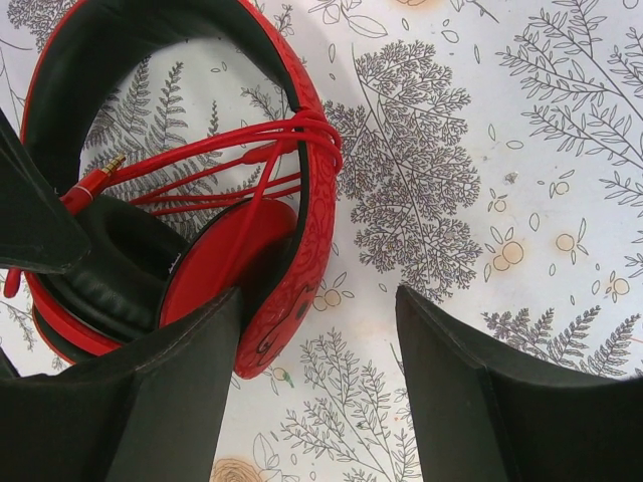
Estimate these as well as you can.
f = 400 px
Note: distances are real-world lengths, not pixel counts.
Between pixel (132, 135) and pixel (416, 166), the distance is 162 millimeters.
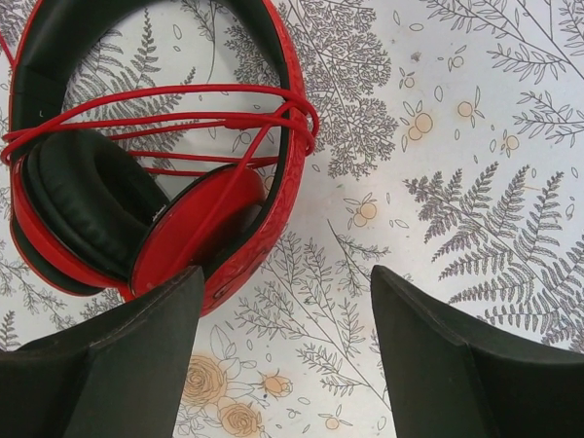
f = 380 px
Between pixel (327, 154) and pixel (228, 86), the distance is 69 millimeters.
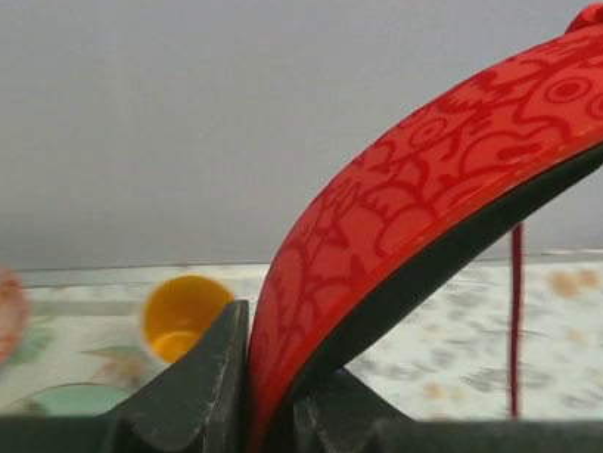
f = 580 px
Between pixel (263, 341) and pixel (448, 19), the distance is 379 millimeters.
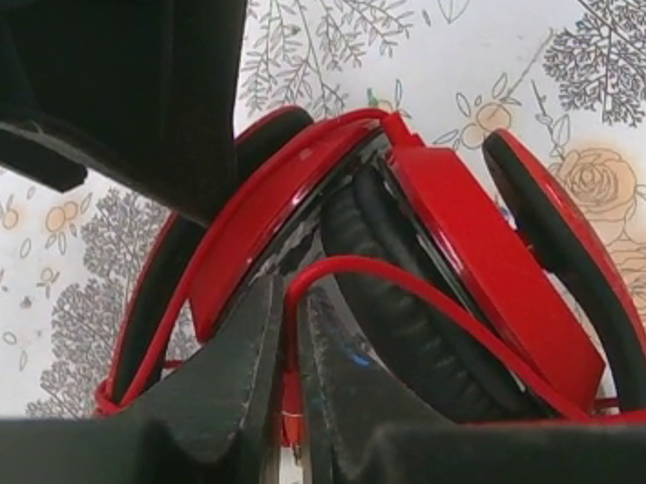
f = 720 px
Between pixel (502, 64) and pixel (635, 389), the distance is 138 millimeters.
